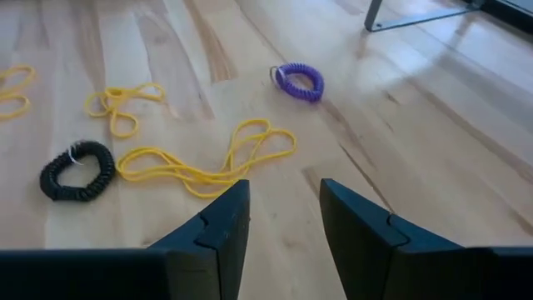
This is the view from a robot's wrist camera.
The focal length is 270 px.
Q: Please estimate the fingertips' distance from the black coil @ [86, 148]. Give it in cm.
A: 17.8
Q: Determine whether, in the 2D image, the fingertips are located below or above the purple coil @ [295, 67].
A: below
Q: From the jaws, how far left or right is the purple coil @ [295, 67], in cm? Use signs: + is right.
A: +2.0
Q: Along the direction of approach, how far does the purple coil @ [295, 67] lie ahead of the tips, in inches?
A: 7.8
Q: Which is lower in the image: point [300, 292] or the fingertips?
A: point [300, 292]
